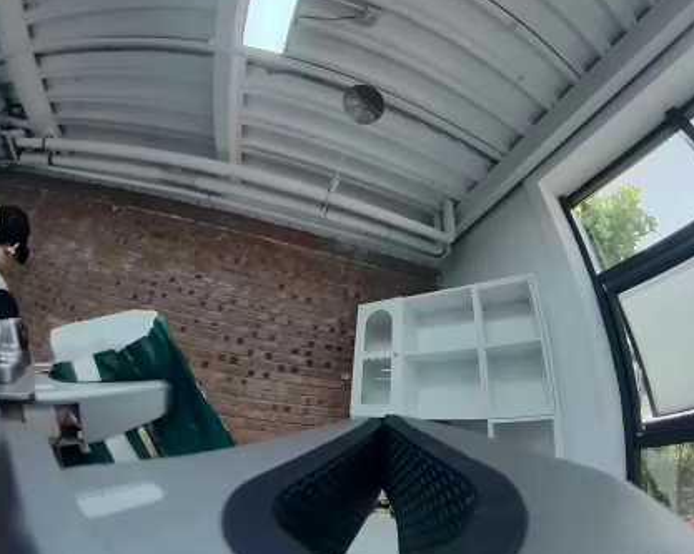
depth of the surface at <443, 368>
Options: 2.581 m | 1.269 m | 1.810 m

1.269 m

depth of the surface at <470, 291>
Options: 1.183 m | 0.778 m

1.183 m

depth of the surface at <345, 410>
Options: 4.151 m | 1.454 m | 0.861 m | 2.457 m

1.454 m

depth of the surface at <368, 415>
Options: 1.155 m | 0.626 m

1.155 m

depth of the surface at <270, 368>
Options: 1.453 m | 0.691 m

1.453 m

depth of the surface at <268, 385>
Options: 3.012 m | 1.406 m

1.406 m

